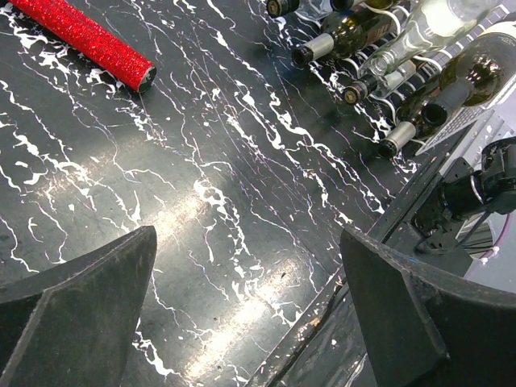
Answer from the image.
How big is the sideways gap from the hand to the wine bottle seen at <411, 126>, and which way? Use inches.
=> It comes to 9.4 in to the right.
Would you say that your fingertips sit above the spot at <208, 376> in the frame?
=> Yes.
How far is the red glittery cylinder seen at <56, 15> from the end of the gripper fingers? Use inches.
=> Around 15.1 in to the red glittery cylinder seen at <56, 15>.
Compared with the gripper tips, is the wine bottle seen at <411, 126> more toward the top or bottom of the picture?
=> The wine bottle seen at <411, 126> is nearer the top of the picture than the gripper tips.
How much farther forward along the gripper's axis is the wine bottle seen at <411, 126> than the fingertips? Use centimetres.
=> 30.0 cm forward.
